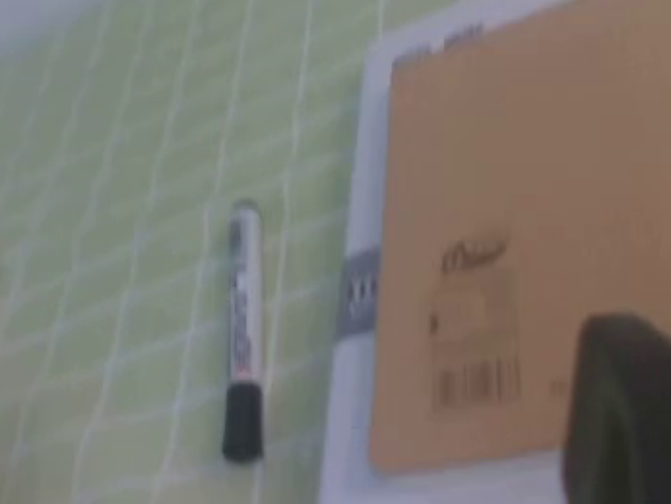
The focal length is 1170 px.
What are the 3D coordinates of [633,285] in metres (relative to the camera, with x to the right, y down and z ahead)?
(0.087, 0.010, 0.360)

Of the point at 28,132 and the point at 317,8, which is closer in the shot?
the point at 317,8

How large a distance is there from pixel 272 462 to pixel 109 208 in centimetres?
24.3

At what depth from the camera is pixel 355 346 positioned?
41.5 centimetres

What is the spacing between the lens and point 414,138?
461 millimetres

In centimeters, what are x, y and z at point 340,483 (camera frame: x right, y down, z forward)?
(0.1, 7.4, 37.9)

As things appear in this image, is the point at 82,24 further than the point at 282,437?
Yes

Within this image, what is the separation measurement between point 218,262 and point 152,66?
0.740 ft

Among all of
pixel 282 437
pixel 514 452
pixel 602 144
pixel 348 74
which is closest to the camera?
pixel 514 452

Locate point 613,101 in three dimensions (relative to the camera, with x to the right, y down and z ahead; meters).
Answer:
(0.095, -0.052, 0.415)

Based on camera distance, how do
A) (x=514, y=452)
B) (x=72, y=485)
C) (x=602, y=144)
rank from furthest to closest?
(x=72, y=485) → (x=602, y=144) → (x=514, y=452)

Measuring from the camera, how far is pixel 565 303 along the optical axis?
1.210 feet

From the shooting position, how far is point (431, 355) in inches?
15.04

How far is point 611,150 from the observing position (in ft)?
1.313

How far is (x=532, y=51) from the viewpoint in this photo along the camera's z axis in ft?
1.500

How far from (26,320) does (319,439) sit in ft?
0.768

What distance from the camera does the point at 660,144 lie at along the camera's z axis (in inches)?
15.36

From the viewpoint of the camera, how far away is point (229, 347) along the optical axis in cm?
47.3

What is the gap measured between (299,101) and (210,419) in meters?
0.191

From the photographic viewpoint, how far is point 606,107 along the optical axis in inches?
16.35

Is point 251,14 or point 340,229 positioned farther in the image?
point 251,14

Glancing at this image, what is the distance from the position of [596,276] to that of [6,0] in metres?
0.644

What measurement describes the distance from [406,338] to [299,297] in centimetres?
10.6
